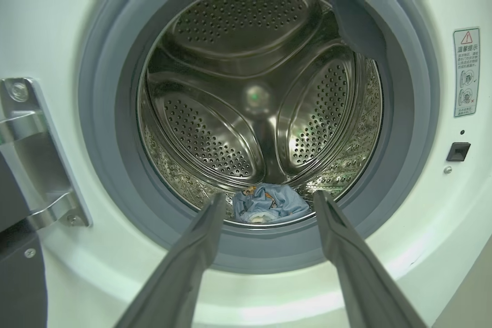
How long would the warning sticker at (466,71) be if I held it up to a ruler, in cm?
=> Approx. 8 cm.
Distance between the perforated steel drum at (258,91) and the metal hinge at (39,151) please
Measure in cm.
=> Approx. 37 cm.
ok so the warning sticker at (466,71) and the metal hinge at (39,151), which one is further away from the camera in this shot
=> The warning sticker.
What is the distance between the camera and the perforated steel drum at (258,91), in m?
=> Approx. 0.48 m.
